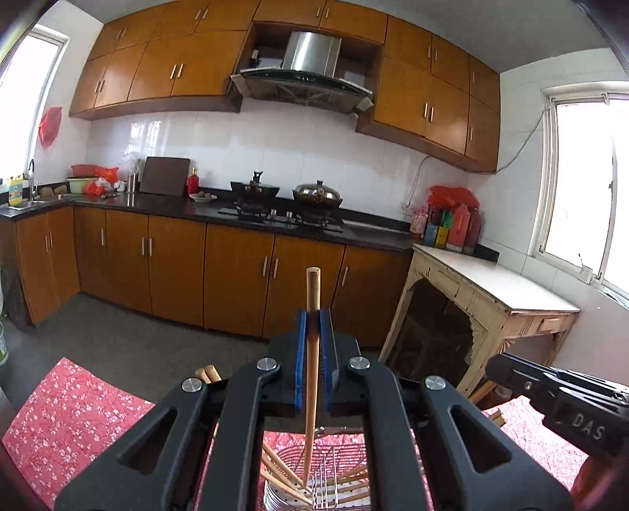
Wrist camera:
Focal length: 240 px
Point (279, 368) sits 0.077 m from the camera.
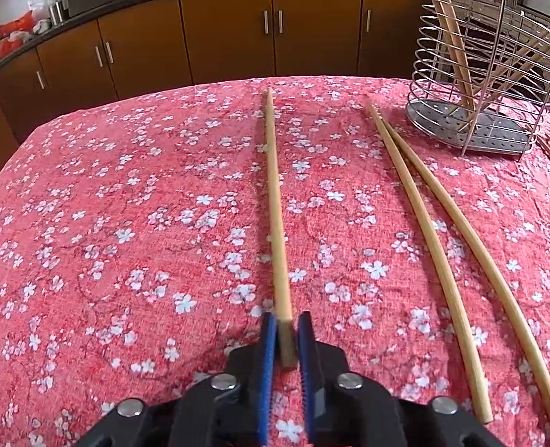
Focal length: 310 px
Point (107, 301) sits 0.137 m from the camera.
